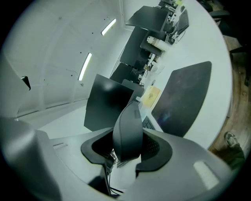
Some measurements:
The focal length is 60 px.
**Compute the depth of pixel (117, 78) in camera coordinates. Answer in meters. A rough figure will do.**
Depth: 0.91 meters.

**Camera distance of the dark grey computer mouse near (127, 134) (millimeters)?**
The dark grey computer mouse near (127, 134) sits about 76 millimeters away.

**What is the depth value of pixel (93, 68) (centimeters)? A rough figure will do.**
Depth: 282 centimeters.

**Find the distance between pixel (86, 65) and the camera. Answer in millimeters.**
It's about 1948 millimeters away.

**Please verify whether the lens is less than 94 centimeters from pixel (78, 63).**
no

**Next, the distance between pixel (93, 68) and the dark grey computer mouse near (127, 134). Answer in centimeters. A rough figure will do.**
Just about 369 centimeters.

